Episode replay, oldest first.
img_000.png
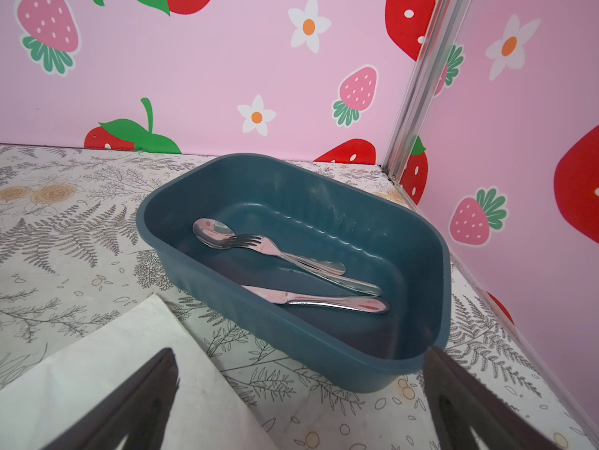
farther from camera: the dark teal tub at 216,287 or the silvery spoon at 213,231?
silvery spoon
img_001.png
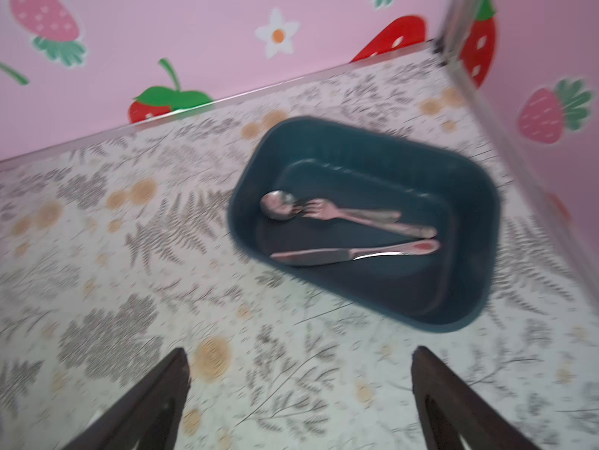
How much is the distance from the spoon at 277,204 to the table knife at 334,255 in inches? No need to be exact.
3
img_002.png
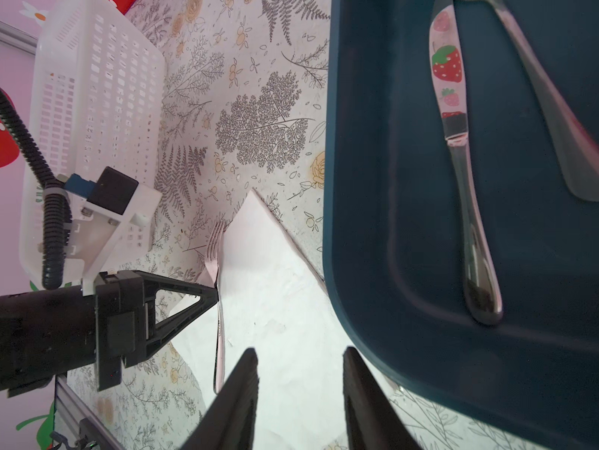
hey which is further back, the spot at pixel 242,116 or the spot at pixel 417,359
spot at pixel 242,116
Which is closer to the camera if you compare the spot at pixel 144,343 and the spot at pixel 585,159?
spot at pixel 585,159
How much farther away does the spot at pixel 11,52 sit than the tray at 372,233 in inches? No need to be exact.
16
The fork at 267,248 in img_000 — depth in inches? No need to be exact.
10
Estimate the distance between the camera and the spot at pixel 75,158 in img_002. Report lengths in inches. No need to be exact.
10
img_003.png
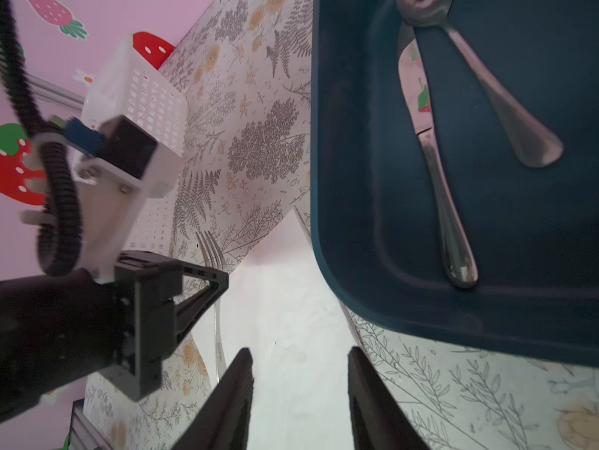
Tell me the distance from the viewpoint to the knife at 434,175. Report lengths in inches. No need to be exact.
6
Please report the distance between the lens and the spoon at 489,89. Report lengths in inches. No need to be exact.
6
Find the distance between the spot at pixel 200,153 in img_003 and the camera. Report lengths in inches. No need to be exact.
15
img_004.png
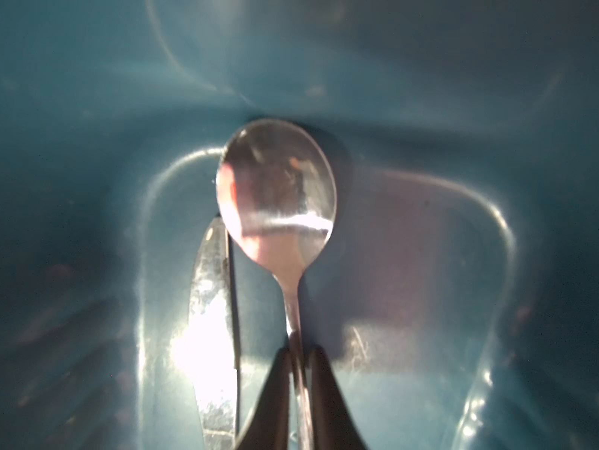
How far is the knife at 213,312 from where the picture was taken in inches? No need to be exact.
4
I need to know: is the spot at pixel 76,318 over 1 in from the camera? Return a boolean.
True
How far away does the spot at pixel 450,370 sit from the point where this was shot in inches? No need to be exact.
4
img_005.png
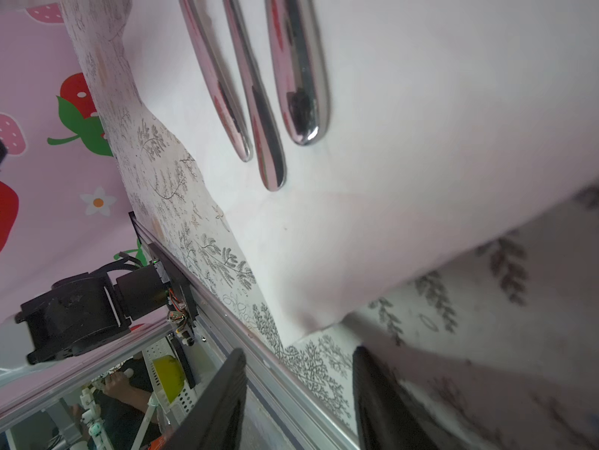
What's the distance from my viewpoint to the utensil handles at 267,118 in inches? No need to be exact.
3
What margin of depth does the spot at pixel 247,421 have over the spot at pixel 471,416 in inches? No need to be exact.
9
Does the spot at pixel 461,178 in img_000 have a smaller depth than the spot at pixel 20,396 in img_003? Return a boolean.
False
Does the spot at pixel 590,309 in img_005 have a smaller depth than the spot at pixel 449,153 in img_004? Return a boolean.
True
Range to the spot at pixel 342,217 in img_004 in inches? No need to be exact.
3
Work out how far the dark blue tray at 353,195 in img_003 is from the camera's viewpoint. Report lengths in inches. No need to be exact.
7
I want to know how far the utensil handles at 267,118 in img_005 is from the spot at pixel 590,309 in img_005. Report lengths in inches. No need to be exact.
3
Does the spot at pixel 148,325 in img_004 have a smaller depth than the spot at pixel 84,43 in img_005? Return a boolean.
True
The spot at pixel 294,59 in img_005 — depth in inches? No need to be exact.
3
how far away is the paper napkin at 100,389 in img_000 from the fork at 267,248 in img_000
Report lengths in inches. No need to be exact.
6
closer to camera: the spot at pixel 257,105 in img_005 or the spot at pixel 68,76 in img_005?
spot at pixel 257,105 in img_005
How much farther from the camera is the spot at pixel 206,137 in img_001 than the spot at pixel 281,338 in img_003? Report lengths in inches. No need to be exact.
6
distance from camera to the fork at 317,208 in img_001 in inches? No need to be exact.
12
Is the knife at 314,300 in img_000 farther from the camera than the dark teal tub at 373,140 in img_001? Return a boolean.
False
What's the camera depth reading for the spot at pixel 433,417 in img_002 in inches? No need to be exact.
6
